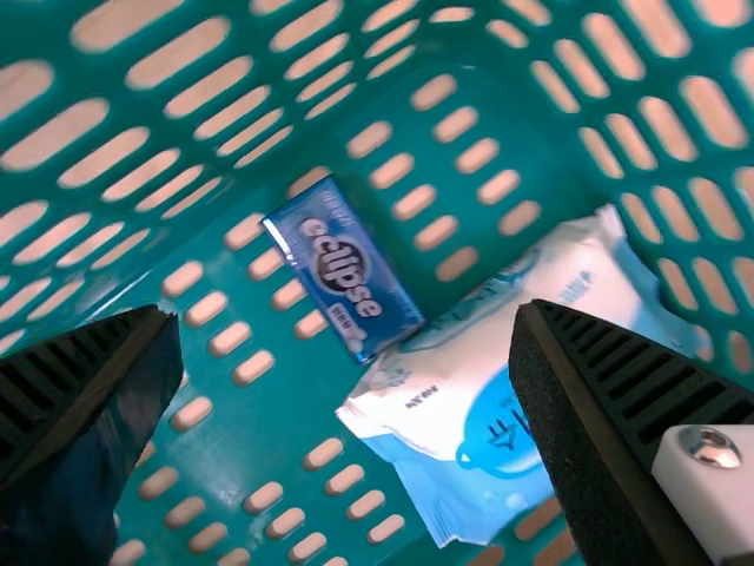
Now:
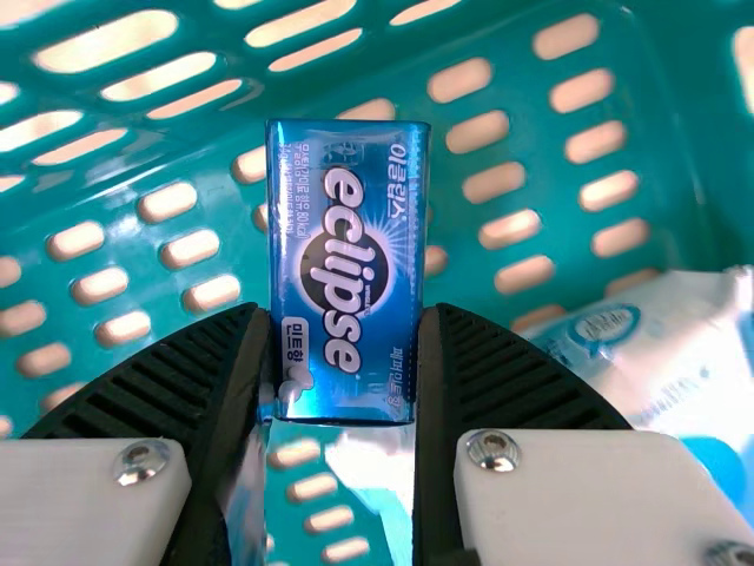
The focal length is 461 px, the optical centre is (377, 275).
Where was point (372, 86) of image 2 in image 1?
[308, 160]
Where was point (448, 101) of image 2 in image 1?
[364, 156]
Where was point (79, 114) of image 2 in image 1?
[122, 224]
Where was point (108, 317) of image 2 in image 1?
hidden
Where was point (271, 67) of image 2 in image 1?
[235, 166]
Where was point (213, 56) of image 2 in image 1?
[200, 167]
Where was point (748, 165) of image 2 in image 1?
[578, 144]
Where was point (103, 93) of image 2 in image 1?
[135, 208]
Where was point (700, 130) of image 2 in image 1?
[543, 129]
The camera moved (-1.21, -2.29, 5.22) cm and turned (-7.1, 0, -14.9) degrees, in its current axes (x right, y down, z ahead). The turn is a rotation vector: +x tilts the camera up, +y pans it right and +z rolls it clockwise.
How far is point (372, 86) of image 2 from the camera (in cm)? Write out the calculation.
Match in image 1: (308, 160)
Lens distortion: small
With the camera's turn undone = (308, 160) rotated by (7.1, 0, 14.9) degrees = (346, 83)
Shift in x = 346 - 372 = -26 px
Pixels from centre = 346 - 377 = -31 px
Depth = (focal length · move right - pixels from centre · move ahead) / shift = (461 · (-1.21) - (-31) · 5.22) / (-26) = (-557.81 - (-161.82)) / (-26) = -395.99 / (-26) = 15.2 cm
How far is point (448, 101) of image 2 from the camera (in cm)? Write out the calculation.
Match in image 1: (364, 156)
Lens distortion: small
With the camera's turn undone = (364, 156) rotated by (7.1, 0, 14.9) degrees = (403, 94)
Shift in x = 403 - 448 = -45 px
Pixels from centre = 403 - 377 = 26 px
Depth = (focal length · move right - pixels from centre · move ahead) / shift = (461 · (-1.21) - 26 · 5.22) / (-45) = (-557.81 - 135.72) / (-45) = -693.53 / (-45) = 15.4 cm
